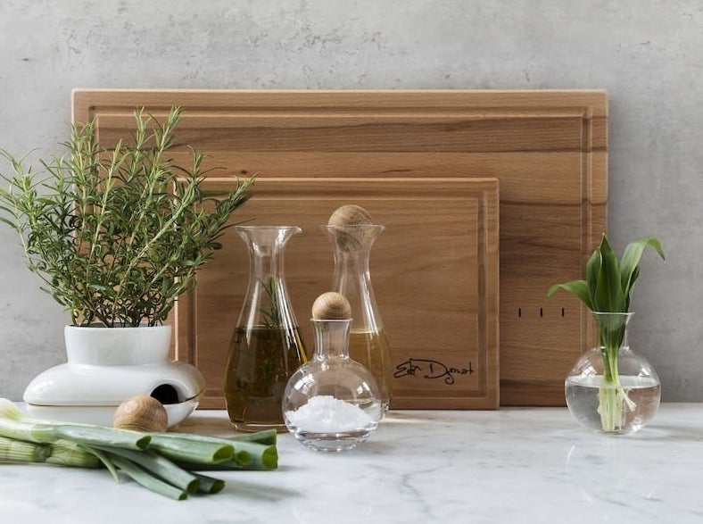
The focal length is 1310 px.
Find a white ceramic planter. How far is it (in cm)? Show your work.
Location: (113, 376)
Edge pixels: (28, 386), (194, 367)
Size in the image = √((194 - 28)² + (386 - 367)²) = 167 px
Physical size ≈ 17.1 cm
Distance = focal length · physical size / size in the image = 1310 · 17.1 / 167 = 134.1 cm
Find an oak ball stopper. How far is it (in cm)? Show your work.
Location: (351, 226)
Edge pixels: (349, 203), (352, 250)
Size in the image = √((352 - 349)² + (250 - 203)²) = 47 px
Physical size ≈ 5.0 cm
Distance = focal length · physical size / size in the image = 1310 · 5.0 / 47 = 139.4 cm
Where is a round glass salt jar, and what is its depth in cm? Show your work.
Location: (332, 395)
Edge pixels: (332, 320), (332, 450)
Size in the image = 450 - 320 = 130 px
Physical size ≈ 12.6 cm
Distance = focal length · physical size / size in the image = 1310 · 12.6 / 130 = 127.0 cm
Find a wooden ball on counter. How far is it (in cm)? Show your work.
Location: (141, 414)
Edge pixels: (114, 412), (168, 416)
Size in the image = √((168 - 114)² + (416 - 412)²) = 54 px
Physical size ≈ 5.2 cm
Distance = focal length · physical size / size in the image = 1310 · 5.2 / 54 = 126.1 cm
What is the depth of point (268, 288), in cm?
137.4
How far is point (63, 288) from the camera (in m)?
1.359
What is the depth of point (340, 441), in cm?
126.0
